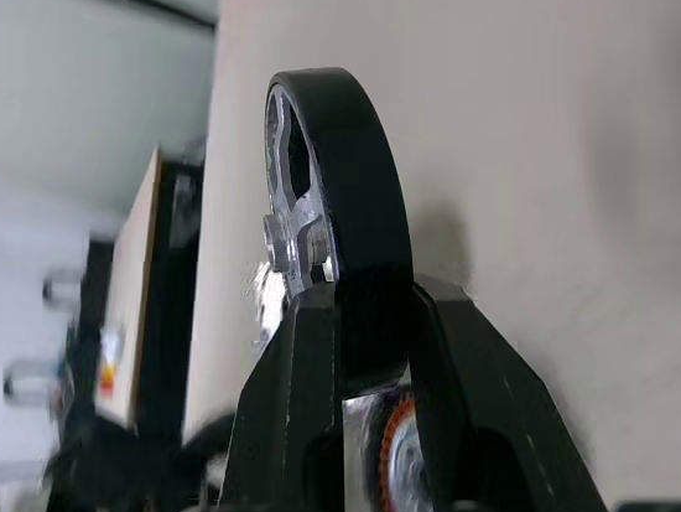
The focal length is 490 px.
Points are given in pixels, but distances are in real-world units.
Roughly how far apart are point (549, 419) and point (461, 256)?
6.64 inches

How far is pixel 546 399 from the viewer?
0.221 ft

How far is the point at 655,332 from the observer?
156 mm

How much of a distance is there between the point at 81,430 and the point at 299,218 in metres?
0.24

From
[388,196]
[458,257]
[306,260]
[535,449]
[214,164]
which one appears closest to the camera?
[535,449]

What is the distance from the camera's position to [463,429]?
0.07 m

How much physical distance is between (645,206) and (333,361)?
5.51 inches

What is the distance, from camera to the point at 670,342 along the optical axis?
0.500 feet

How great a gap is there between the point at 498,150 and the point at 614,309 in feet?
0.27

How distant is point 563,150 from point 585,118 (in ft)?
0.04

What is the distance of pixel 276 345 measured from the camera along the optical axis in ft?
0.24

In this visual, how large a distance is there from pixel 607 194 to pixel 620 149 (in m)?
0.02

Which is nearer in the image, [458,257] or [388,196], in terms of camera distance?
[388,196]

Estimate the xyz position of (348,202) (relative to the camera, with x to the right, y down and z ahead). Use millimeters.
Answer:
(1, -9, 88)

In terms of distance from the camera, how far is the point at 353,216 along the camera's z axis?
87mm

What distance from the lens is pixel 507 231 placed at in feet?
0.68

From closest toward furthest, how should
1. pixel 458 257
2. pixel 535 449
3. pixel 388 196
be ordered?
pixel 535 449, pixel 388 196, pixel 458 257

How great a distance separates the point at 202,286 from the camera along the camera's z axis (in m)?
0.68

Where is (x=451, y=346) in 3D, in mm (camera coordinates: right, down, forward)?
(16, 13, 73)

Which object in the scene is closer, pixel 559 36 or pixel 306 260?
pixel 306 260

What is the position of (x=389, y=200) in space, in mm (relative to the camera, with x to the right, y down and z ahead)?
(9, -10, 90)

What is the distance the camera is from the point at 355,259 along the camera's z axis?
0.09 metres
